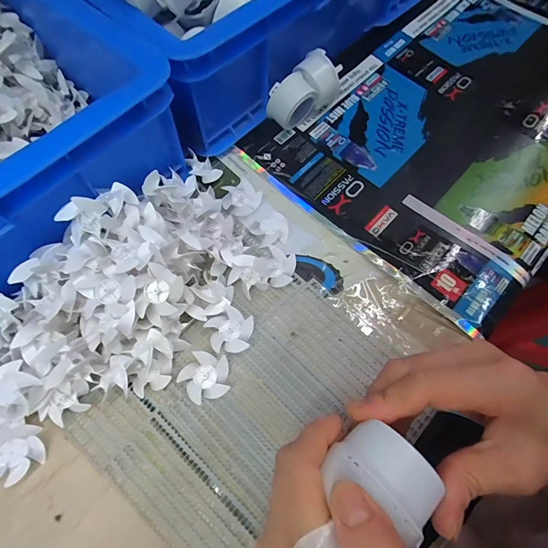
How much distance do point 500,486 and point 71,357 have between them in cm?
28.2

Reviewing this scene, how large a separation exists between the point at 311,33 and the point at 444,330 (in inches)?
13.99

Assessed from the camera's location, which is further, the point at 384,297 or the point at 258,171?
the point at 258,171

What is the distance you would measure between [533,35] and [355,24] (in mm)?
261

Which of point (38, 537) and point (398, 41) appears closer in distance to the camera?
point (38, 537)

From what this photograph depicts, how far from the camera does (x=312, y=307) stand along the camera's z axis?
309 millimetres

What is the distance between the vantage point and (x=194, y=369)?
0.27m

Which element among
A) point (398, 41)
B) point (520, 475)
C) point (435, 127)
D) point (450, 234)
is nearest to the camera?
point (520, 475)

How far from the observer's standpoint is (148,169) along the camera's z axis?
12.93 inches

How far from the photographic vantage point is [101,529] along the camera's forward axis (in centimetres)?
24.3

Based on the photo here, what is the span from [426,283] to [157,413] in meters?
0.26

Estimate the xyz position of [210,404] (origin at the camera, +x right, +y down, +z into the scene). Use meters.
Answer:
(-0.051, 0.104, 0.273)

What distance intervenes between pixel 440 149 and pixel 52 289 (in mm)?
404

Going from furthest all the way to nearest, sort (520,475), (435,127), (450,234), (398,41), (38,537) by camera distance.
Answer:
(398,41), (435,127), (450,234), (38,537), (520,475)

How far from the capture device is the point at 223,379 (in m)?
0.28

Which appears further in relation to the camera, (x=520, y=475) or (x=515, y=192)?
(x=515, y=192)

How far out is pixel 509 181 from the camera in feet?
1.17

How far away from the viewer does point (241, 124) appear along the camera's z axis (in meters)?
0.37

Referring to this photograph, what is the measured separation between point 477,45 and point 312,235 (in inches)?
14.44

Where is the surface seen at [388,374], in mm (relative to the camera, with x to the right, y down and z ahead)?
(63, 55, 189)

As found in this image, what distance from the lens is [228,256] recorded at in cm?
30.0

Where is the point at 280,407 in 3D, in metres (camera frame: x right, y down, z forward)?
(0.006, 0.107, 0.275)

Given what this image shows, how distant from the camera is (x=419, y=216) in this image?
345 millimetres
